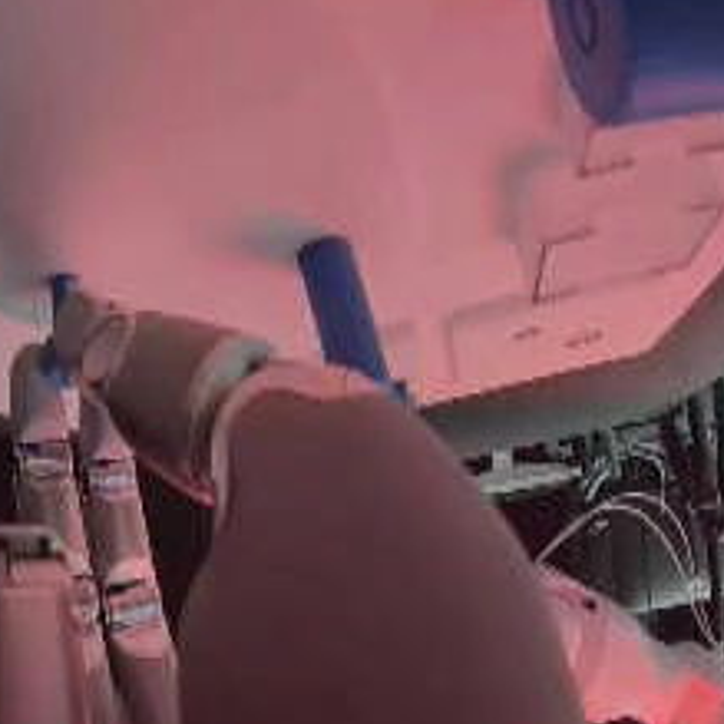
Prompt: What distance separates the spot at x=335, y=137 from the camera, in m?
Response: 0.110 metres

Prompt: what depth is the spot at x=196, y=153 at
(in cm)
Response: 9.7 centimetres

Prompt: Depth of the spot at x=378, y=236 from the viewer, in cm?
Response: 15.1 centimetres

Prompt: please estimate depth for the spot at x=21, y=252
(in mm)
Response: 98 millimetres

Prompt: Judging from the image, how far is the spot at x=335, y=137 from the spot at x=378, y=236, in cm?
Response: 4.4 centimetres

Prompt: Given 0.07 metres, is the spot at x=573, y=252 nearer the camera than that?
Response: no

